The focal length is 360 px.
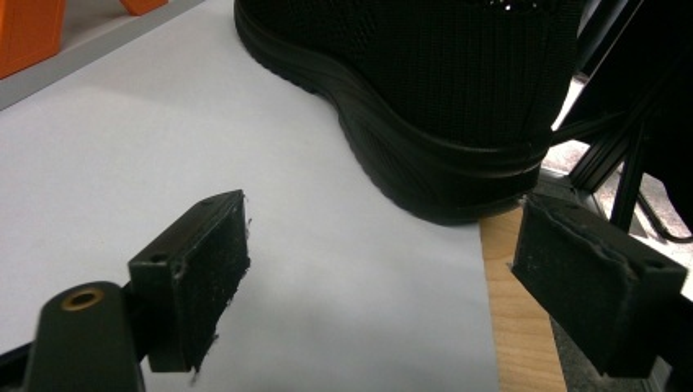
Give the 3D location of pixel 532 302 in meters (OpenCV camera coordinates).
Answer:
(0.081, 0.047, 0.153)

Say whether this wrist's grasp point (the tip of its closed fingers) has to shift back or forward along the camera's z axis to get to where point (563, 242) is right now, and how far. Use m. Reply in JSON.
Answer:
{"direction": "back", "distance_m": 0.030}

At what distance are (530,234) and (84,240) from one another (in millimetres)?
153

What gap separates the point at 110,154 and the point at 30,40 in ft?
0.248

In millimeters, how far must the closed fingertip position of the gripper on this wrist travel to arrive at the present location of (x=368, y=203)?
62

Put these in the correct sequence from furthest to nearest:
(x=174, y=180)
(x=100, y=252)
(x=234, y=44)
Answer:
(x=234, y=44)
(x=174, y=180)
(x=100, y=252)

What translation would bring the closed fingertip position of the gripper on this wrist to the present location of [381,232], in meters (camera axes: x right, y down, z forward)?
(0.007, 0.010, 0.050)

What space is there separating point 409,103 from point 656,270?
0.109 metres

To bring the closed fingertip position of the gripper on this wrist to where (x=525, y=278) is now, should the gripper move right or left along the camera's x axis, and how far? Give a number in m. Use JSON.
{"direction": "right", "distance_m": 0.040}

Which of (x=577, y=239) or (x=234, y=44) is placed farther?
(x=234, y=44)

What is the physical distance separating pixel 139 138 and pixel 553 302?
18.8 cm

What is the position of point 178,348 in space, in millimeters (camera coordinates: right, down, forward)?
(-30, 27, 63)

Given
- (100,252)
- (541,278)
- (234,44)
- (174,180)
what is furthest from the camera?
(234,44)

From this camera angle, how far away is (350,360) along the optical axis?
0.395ft

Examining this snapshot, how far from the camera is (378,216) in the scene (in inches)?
6.68

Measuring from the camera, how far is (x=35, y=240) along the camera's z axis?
0.130m

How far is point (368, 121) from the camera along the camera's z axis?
175 mm

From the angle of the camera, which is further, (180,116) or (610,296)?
(180,116)

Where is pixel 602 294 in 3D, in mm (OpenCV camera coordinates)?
(52, 20, 72)

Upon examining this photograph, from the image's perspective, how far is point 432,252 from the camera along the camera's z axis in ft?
0.524

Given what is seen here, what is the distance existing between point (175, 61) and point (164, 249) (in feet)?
0.702

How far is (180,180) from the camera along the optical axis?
163mm

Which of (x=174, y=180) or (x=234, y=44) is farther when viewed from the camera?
(x=234, y=44)

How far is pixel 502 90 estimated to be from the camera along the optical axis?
0.443 feet

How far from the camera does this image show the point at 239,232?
0.088 m

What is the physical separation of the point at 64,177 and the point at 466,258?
180 mm

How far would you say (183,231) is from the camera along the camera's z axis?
0.071 meters
